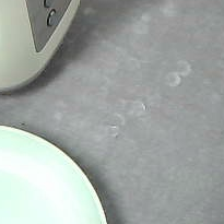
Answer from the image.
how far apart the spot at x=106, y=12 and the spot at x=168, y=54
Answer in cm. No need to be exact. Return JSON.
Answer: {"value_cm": 8}
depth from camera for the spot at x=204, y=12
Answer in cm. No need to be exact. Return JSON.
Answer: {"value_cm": 48}
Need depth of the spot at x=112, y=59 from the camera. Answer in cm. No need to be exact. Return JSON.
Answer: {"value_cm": 45}
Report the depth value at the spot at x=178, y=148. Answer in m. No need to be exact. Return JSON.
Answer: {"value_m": 0.40}
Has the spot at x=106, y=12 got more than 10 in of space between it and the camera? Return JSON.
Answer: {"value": true}
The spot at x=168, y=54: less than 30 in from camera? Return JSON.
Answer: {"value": true}
